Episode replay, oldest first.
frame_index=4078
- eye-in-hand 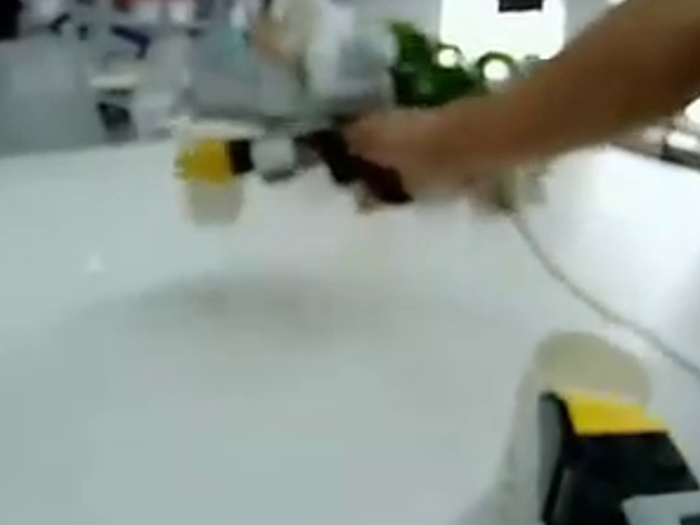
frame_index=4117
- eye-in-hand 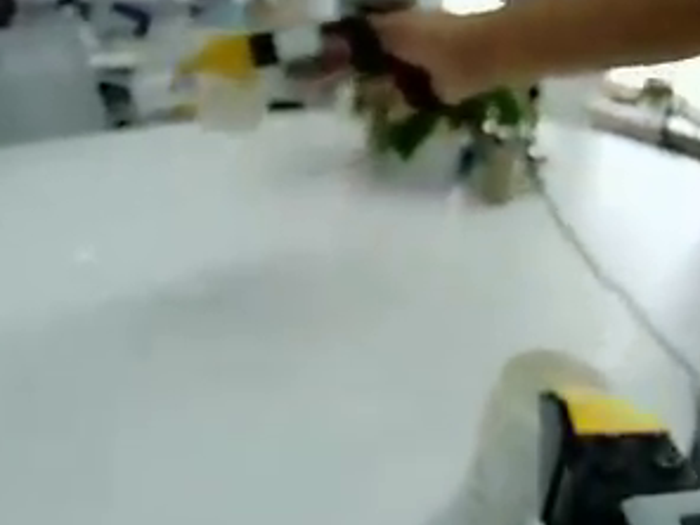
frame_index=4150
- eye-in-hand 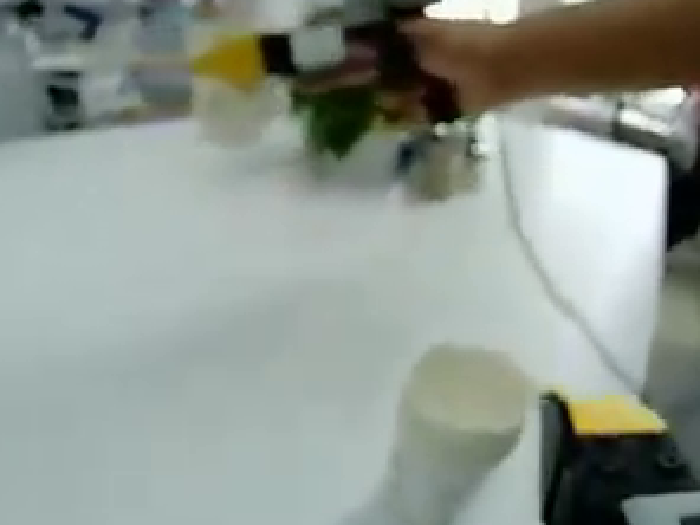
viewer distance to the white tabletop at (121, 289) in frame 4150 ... 19 in
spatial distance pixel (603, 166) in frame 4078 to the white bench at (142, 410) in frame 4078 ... 61 in
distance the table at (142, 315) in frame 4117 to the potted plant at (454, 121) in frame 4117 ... 25 in
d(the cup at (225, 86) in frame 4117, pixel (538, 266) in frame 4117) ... 19 in
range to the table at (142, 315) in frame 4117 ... 18 in
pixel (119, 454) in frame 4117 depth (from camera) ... 12 in
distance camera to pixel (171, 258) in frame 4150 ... 22 in
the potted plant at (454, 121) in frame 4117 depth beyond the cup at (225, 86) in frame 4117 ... 19 in
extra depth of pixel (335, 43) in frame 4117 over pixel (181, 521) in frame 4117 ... 3 in
